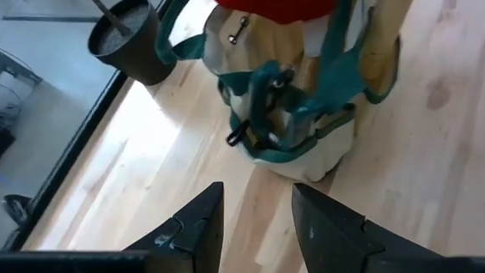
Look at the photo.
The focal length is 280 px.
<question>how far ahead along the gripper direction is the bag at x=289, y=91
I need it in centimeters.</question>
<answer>7.3 centimeters.</answer>
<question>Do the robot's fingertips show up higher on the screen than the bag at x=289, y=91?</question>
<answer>No.</answer>
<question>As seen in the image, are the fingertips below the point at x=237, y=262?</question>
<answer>No.</answer>
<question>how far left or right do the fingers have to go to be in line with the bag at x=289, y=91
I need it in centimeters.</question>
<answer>2.5 centimeters to the right.</answer>
